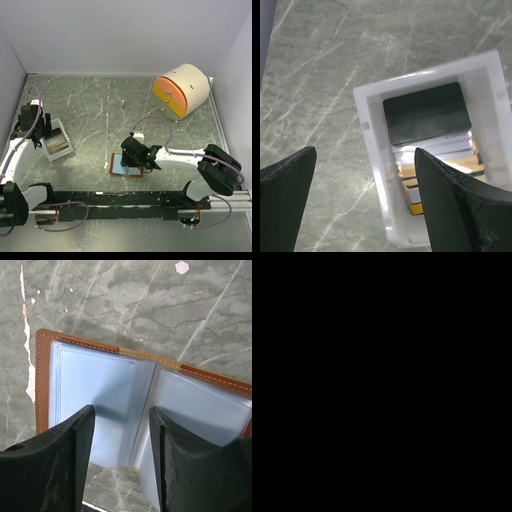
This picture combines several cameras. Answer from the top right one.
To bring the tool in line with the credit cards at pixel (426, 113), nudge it right.
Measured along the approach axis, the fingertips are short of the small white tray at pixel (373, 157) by 16 millimeters.
